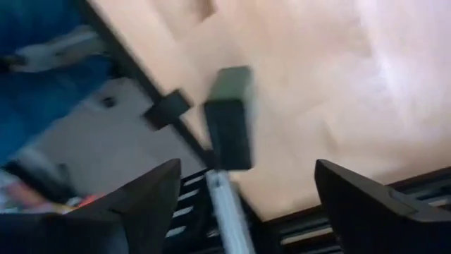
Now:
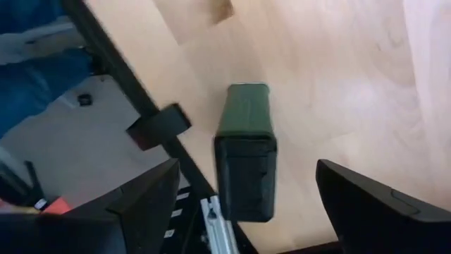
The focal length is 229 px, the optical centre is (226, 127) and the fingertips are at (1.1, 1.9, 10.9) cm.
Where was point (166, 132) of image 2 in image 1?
[171, 114]
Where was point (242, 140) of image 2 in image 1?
[222, 104]
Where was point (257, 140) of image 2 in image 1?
[234, 103]
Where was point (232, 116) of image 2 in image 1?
[216, 89]
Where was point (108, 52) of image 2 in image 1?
[122, 51]
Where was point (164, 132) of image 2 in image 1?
[169, 114]
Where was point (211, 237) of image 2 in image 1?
[218, 202]
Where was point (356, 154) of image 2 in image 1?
[335, 122]
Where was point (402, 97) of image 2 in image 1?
[365, 67]
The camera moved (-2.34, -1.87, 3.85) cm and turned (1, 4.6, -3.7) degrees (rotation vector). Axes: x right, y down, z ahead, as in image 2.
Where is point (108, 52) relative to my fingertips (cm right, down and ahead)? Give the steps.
Match in image 1: (122, 51)
Lens distortion: small
Without the rotation = (122, 51) rotated by (-1, -4.6, 3.7) degrees = (105, 45)
Disparity in y = 45 − 52 = -7 px, too small to triangulate
Depth by eye ≈ 18.1 cm
Right of the camera = (x − centre x) × depth / focal length = (108 − 226) × 18.1 / 229 = -9.3 cm
Down from the camera = (y − centre y) × depth / focal length = (52 − 127) × 18.1 / 229 = -5.9 cm
From the fingertips = (right, down, depth) − fingertips = (-9.3, -5.9, 18.1) − (1.1, 1.9, 10.9) = (-10.4, -7.8, 7.2) cm
Between the fingers? no
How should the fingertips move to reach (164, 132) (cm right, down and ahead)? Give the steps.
Match in image 1: (169, 114)
Lens distortion: small
Without the rotation = (169, 114) rotated by (-1, -4.6, 3.7) degrees = (150, 113)
Disparity in y = 113 − 132 = -19 px
Pixels from centre = 113 − 127 = -14 px
Depth = (focal length × move down − pixels from centre × move ahead) / disparity = (229 × (-1.87) − (-14) × 3.85) / (-19) = (-428.23 − (-53.9)) / (-19) = -374.33 / (-19) = 19.7 cm
Right of the camera = (x − centre x) × depth / focal length = (164 − 226) × 19.7 / 229 = -5.3 cm
Down from the camera = (y − centre y) × depth / focal length = (132 − 127) × 19.7 / 229 = 0.4 cm
From the fingertips = (right, down, depth) − fingertips = (-5.3, 0.4, 19.7) − (1.1, 1.9, 10.9) = (-6.4, -1.5, 8.8) cm
Between the fingers? no
